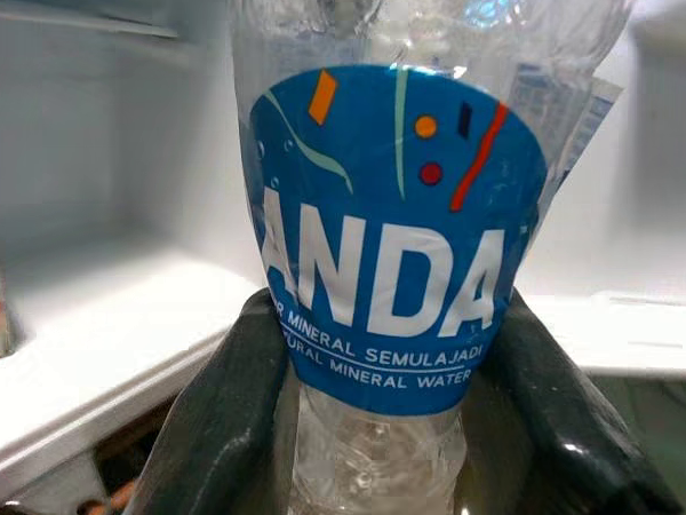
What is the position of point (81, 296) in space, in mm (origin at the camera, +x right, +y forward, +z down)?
(-190, 336, 29)

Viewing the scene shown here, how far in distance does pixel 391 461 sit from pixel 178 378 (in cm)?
25.2

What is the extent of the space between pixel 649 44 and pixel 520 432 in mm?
249

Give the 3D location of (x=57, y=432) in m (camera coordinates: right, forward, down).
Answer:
(-0.152, 0.246, 0.093)

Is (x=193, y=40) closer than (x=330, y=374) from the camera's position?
No

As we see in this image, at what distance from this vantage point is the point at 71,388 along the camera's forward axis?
0.880ft

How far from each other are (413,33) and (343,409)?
5.4 cm

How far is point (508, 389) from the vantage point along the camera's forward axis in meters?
0.064

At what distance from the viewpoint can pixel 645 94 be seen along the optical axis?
0.790ft

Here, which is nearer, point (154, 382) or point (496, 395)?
point (496, 395)

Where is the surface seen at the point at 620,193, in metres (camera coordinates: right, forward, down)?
(0.154, 0.261, -0.035)

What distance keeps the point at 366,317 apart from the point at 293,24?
0.040m

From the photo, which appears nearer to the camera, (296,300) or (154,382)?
(296,300)

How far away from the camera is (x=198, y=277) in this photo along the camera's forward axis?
1.189 ft

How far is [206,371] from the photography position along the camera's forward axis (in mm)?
66

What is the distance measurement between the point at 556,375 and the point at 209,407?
0.046m

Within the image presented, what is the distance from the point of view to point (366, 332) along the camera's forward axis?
6.2cm

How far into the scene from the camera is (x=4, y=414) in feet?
0.806

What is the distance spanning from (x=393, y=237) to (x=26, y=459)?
0.863 feet

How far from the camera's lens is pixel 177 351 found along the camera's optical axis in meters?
0.307

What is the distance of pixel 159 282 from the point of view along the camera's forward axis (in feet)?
1.187
